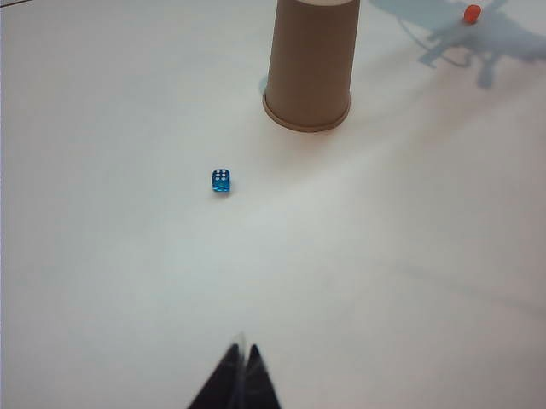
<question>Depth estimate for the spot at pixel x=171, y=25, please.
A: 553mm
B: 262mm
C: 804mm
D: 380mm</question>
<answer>D</answer>
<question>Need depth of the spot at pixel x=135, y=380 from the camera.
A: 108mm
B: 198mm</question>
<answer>B</answer>
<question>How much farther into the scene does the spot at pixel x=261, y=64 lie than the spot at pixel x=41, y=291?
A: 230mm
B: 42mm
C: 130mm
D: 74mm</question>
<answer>C</answer>
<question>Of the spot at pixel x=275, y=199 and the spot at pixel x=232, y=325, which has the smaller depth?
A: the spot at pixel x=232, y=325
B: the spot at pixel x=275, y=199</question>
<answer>A</answer>
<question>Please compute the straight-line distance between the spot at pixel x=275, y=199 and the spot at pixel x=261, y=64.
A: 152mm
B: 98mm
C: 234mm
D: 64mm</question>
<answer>A</answer>
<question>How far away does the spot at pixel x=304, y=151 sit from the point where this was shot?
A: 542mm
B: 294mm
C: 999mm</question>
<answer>B</answer>
